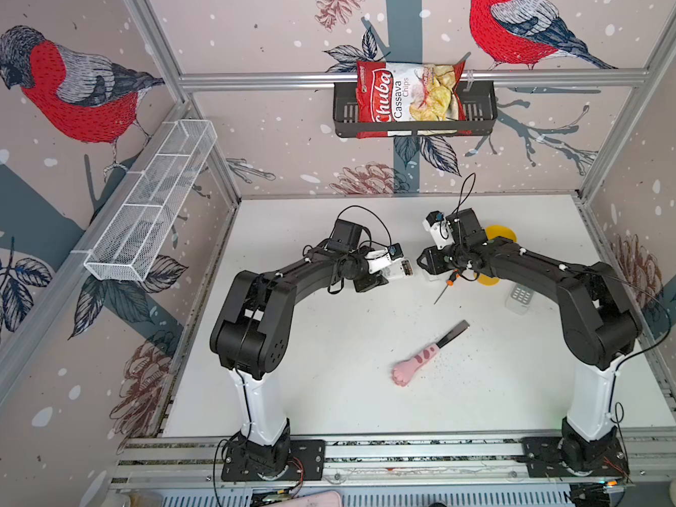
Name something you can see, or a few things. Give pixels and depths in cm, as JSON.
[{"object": "red cassava chips bag", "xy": [392, 98], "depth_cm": 88.8}]
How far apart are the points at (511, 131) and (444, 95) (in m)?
0.326
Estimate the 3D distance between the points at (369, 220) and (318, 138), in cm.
43.7
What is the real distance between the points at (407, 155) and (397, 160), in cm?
3.8
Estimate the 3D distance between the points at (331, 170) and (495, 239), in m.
0.651
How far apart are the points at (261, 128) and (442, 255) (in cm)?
65.5
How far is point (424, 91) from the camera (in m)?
0.888
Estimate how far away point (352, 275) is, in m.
0.844
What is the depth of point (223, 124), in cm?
107.1
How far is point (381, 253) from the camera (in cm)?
86.2
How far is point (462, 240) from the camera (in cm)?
79.5
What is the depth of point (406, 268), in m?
0.991
